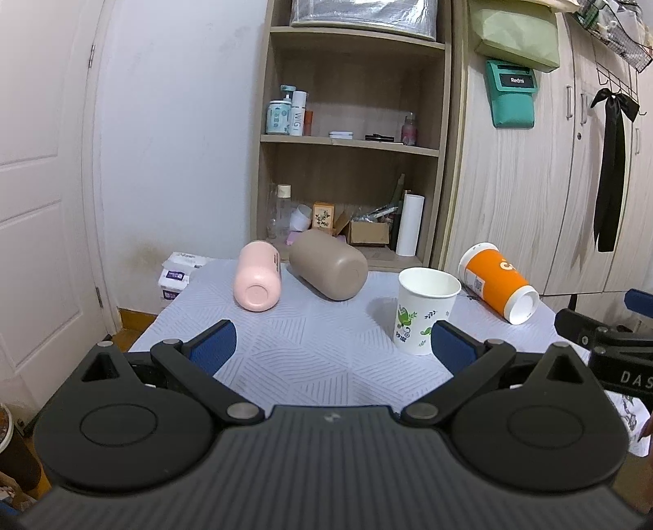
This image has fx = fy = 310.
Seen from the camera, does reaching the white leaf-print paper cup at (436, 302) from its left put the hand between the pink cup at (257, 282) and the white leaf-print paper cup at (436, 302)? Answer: Yes.
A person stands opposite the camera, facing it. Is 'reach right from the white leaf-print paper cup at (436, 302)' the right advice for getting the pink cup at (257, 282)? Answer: Yes.
